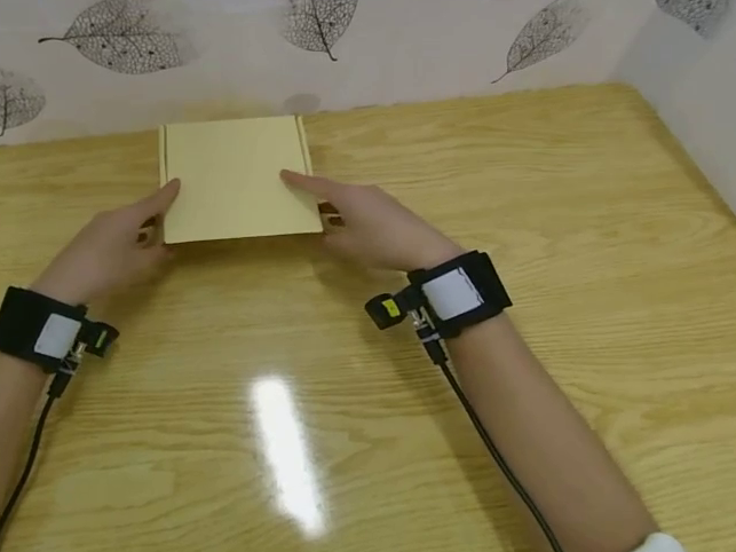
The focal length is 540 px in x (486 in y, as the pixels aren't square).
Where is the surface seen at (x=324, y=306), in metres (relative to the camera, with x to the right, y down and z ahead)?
(-0.041, 0.033, 0.528)

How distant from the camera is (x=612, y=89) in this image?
712 millimetres

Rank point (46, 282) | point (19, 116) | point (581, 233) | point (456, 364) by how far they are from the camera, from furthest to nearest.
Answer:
1. point (581, 233)
2. point (19, 116)
3. point (456, 364)
4. point (46, 282)

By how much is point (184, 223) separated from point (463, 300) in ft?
0.822

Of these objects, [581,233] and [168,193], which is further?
[581,233]

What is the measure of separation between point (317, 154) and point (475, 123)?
0.195 metres

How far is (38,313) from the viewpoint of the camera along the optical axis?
34.2 centimetres

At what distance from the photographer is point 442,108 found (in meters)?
0.677

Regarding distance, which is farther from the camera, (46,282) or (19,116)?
(19,116)

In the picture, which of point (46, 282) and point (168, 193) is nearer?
point (46, 282)

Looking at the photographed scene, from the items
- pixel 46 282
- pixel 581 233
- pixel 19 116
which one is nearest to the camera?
pixel 46 282

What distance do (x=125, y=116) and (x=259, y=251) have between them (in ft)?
0.770

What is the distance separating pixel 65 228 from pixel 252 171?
21.3cm

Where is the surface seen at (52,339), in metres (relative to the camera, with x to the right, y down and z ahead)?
(-0.218, 0.051, 0.345)

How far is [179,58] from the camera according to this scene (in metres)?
0.507

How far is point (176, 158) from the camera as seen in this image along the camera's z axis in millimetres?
509

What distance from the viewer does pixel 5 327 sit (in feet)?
1.120

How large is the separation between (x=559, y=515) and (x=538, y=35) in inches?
20.37

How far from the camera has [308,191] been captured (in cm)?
50.0

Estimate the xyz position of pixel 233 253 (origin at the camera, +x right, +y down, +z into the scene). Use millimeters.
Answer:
(-134, -25, 534)

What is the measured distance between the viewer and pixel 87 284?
1.247 feet

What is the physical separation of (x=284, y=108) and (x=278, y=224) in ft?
0.670

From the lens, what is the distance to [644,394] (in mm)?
542
